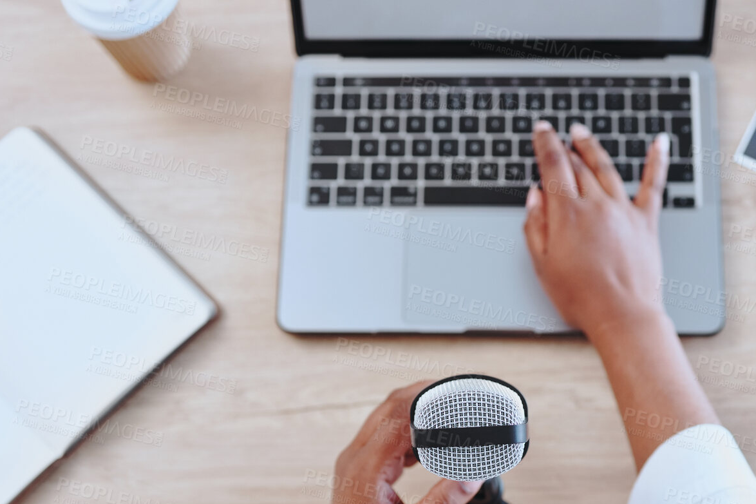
the microphone, width
A rough figure will do.
Approx. 6 centimeters

In the real world, how long is the laptop keyboard? A rough figure will do.
Approx. 27 centimeters

Any idea how far the microphone located at 470,427 is from the notebook page located at 46,287? A rough figure will do.
Approx. 36 centimeters

